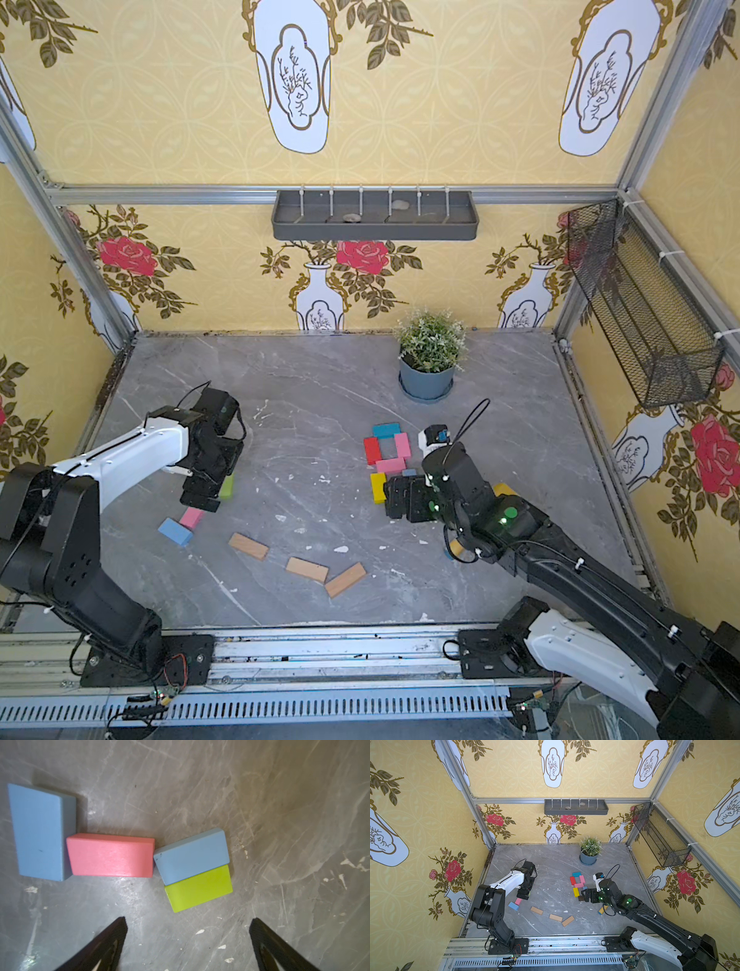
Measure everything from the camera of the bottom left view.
**What's your best estimate of how long the loose pink block located at (110, 856) is? Tell me briefly.**
Probably 0.063 m.

**I need the length of the green block located at (200, 891). Answer in a sentence.**
That's around 0.060 m.

**How far is the loose pink block located at (110, 856) from me, looking through this camera? Answer in a sentence.**
It's roughly 0.100 m from the lens.

**Distance between the green block located at (200, 891) and the loose pink block located at (110, 856) please
Tell me briefly.**
About 0.082 m.

